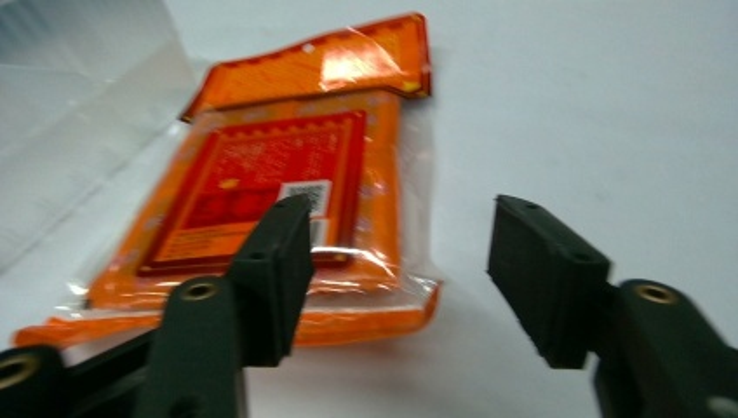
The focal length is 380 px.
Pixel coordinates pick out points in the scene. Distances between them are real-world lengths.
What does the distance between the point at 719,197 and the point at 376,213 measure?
157 mm

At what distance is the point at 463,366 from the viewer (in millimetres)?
143

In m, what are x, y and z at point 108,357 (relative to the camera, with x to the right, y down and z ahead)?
(-0.044, 0.025, 0.063)

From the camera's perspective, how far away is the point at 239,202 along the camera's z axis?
190 millimetres

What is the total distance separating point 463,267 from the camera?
0.171 metres

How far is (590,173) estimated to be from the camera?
0.194 m

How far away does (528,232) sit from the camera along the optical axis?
3.28 inches

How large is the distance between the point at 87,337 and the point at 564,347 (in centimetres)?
18.5

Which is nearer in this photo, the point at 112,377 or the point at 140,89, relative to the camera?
the point at 112,377

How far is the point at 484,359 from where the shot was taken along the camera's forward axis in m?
0.143

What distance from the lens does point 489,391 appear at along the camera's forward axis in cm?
13.6

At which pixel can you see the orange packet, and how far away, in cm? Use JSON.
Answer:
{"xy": [265, 173], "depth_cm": 20.3}

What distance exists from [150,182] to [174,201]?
7.2 centimetres

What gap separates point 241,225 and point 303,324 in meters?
0.060

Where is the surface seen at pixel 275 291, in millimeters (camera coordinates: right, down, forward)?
(-18, 16, 74)

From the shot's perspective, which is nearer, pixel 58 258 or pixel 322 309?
pixel 322 309

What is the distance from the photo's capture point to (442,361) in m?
0.146

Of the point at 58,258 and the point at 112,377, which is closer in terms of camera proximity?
the point at 112,377
